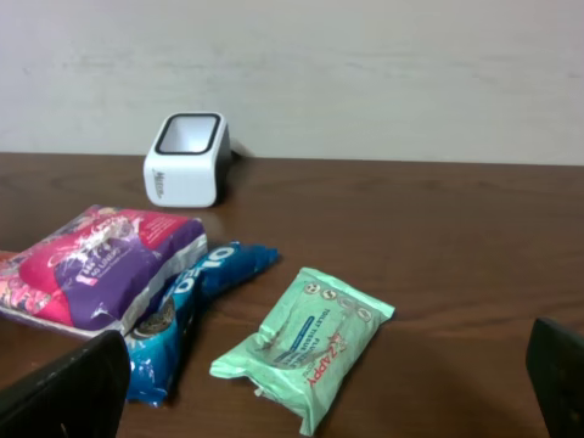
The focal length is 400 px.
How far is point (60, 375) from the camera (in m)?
0.073
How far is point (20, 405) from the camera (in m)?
0.065
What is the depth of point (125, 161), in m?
0.623
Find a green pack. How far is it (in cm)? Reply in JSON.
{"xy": [295, 358], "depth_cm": 25.7}
